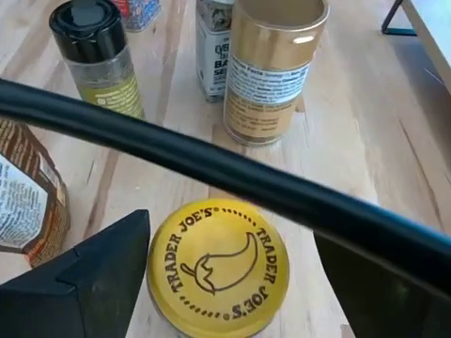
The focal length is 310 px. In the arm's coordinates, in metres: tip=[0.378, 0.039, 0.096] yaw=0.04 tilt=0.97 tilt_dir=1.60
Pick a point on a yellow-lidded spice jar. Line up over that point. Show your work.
Yellow-lidded spice jar: pixel (218, 266)
Going straight down, the gripper lands at: (233, 222)
Gap right in the picture ≈ -0.006 m
Gap up in the picture ≈ -0.017 m
Picture right, in the arm's axes = (cos(yaw), sin(yaw)) = (cos(0.04), sin(0.04)) = (0.999, 0.040)
Picture up, in the arm's axes = (-sin(yaw), cos(yaw)) = (-0.040, 0.999)
Move = gap right · picture right + gap up · picture up = -0.006 · (0.999, 0.040) + (-0.017) · (-0.040, 0.999) = (-0.005, -0.017) m
New position = tip + move = (0.378, 0.039) + (-0.005, -0.017) = (0.373, 0.022) m
Distance to move = √((-0.005)² + (-0.017)²) = 0.018 m
Lined up already (within 0.02 m)? 0.018 < 0.02, so yes
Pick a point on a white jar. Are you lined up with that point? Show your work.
White jar: pixel (213, 47)
Going straight down, the gripper lands at: (233, 222)
Gap right in the picture ≈ -0.003 m
Gap up in the picture ≈ 0.169 m
Picture right, in the arm's axes = (cos(yaw), sin(yaw)) = (cos(0.04), sin(0.04)) = (0.999, 0.040)
Picture up, in the arm's axes = (-sin(yaw), cos(yaw)) = (-0.040, 0.999)
Move = gap right · picture right + gap up · picture up = -0.003 · (0.999, 0.040) + 0.169 · (-0.040, 0.999) = (-0.010, 0.169) m
New position = tip + move = (0.378, 0.039) + (-0.010, 0.169) = (0.368, 0.208) m
Distance to move = √((-0.010)² + 0.169²) = 0.169 m
Lined up (within 0.02 m)? 0.169 ≥ 0.02, so no
